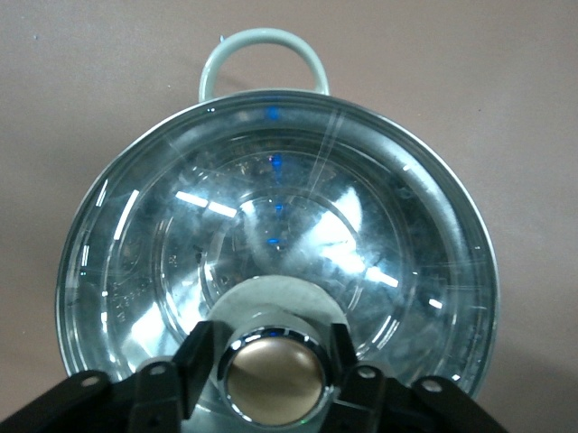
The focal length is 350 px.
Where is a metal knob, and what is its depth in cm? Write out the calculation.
Location: (273, 383)
Edge pixels: (232, 360), (316, 402)
Size in pixels = sqrt((316 - 232)**2 + (402 - 360)**2) = 94 px
True size ~ 3.7 cm
Depth = focal length * true size / size in pixels = 350 * 3.7 / 94 = 13.8 cm
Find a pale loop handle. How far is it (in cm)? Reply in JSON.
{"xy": [263, 54], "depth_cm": 30.2}
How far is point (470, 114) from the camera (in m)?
0.314
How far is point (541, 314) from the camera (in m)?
0.341
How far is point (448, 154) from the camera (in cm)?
31.8
